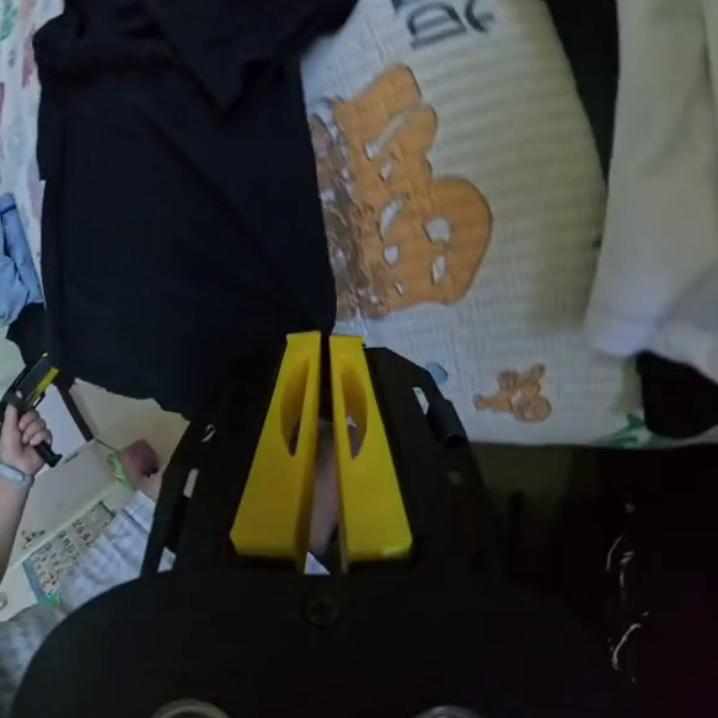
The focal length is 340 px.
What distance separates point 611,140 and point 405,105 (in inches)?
4.52

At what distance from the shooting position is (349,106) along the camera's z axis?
17.8 centimetres

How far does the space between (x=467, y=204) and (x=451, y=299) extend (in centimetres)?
6.5

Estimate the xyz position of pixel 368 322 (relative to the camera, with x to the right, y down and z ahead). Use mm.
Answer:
(7, -28, 268)

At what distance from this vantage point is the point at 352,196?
0.219 m

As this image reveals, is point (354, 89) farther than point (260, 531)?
Yes

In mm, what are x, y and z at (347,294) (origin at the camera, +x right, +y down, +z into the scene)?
(-9, -50, 263)

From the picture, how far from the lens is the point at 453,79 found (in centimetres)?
14.4

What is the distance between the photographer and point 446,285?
227mm

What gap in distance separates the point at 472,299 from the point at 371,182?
10.2 centimetres

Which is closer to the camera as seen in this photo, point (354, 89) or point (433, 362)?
point (354, 89)

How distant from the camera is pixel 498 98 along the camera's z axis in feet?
0.464

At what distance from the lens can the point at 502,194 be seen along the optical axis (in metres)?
0.176

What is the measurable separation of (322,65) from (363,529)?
0.767 feet

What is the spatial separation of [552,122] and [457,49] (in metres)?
0.062

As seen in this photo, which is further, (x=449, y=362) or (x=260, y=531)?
(x=449, y=362)

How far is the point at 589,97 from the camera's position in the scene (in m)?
0.122

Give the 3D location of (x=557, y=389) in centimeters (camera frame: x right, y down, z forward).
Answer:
(14.3, 2.2, 22.7)

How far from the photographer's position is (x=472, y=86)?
0.468 ft

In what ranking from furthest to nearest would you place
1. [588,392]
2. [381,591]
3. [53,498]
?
1. [53,498]
2. [588,392]
3. [381,591]

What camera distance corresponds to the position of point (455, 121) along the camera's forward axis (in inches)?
6.25

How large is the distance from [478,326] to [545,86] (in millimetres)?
154

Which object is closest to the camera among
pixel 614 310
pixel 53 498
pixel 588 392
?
pixel 614 310
